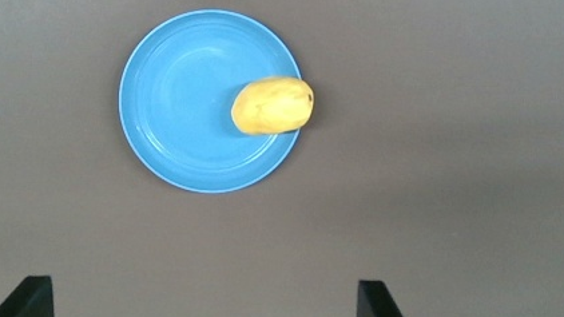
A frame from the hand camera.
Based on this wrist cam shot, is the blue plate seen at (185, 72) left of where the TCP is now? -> Yes.
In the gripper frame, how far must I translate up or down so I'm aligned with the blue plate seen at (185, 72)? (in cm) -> Up: 4.3 cm.
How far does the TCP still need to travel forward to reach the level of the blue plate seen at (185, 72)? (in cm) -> 41.9 cm.
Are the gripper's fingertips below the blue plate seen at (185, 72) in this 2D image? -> Yes.
